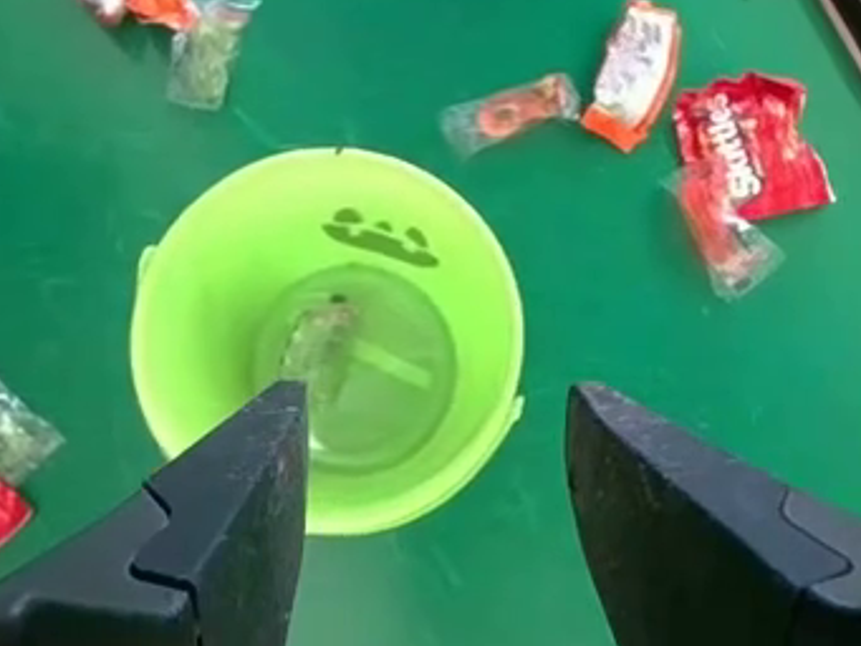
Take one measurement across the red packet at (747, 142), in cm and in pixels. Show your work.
True size ≈ 7.6 cm
Endpoints: (730, 80), (769, 218)
Apparent size = √((769 - 730)² + (218 - 80)²) = 143 px
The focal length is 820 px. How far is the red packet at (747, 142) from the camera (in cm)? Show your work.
Depth = focal length × true size / apparent size = 820 × 7.6 / 143 = 43.6 cm
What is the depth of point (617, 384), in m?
0.411
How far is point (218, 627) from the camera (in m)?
0.066
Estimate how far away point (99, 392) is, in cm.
42.4
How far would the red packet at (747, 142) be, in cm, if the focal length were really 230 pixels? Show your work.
Depth = focal length × true size / apparent size = 230 × 7.6 / 143 = 12.2 cm
